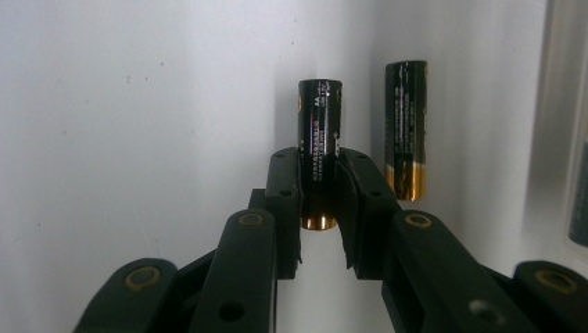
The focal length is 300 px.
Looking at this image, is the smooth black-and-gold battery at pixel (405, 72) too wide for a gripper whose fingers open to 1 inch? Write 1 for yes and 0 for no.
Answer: 0
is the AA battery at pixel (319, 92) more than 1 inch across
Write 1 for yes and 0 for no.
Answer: 0
